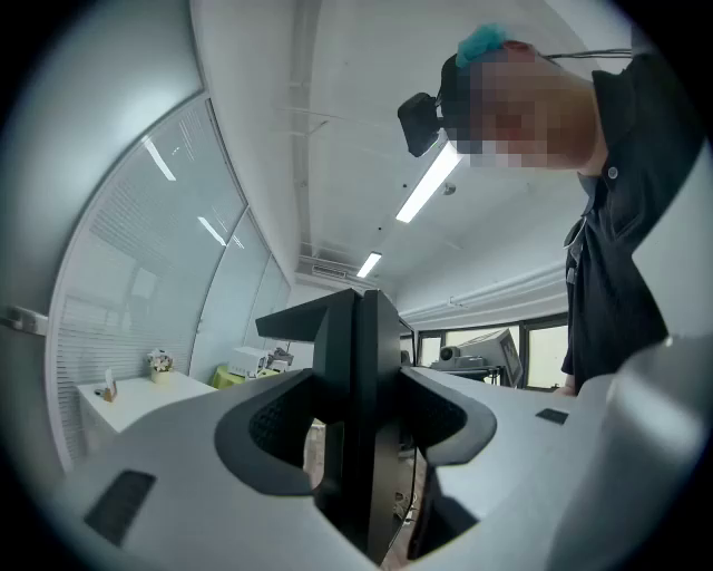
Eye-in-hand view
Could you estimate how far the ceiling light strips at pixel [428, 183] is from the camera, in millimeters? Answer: 1385 mm
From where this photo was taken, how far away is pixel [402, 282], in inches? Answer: 174.5 in
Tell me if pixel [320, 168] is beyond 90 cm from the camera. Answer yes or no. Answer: yes
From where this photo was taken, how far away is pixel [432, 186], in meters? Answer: 1.401 m
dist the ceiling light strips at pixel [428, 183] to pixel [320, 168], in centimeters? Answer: 150.8 cm
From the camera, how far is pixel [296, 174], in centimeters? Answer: 221.7 cm
